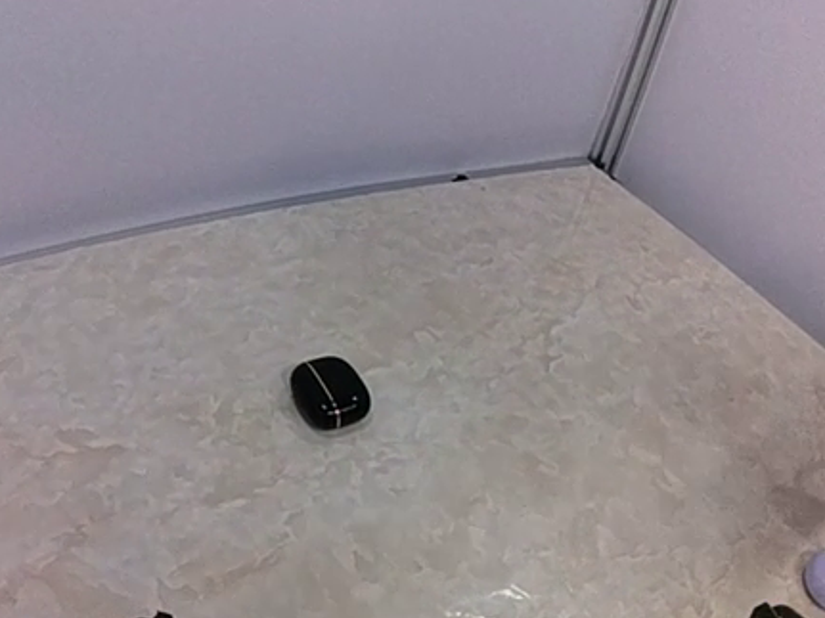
width of the small black case (cm) = 4.6
depth at the small black case (cm) = 42.4
